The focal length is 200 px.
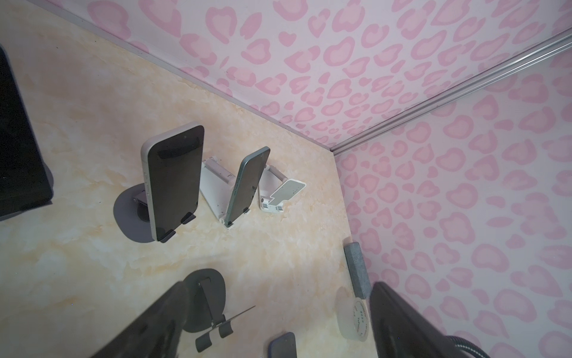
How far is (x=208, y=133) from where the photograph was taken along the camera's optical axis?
429 millimetres

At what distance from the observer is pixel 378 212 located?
76.4 centimetres

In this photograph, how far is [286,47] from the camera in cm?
43.6

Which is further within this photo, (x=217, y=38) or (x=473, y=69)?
(x=473, y=69)

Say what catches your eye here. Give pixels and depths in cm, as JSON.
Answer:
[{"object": "white-edged phone", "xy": [173, 182], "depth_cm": 22.3}, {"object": "teal phone", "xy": [247, 186], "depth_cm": 34.5}, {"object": "white stand", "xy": [213, 182], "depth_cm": 39.7}]

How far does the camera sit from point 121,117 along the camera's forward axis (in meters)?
0.318

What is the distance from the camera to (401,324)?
0.074m

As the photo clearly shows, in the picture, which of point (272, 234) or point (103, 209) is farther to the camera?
point (272, 234)

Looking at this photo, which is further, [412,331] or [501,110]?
[501,110]

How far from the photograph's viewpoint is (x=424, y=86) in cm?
60.9

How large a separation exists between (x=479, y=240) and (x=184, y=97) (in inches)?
33.24

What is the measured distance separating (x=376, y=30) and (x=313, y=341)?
671 millimetres

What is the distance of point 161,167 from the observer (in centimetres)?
19.4

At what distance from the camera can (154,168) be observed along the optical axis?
18.7 centimetres

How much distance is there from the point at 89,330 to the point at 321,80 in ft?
1.997

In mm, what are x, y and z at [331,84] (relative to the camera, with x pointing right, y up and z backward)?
(144, 243, -556)

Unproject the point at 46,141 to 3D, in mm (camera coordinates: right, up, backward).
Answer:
(-291, 44, -249)

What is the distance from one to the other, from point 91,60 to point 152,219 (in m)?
0.276
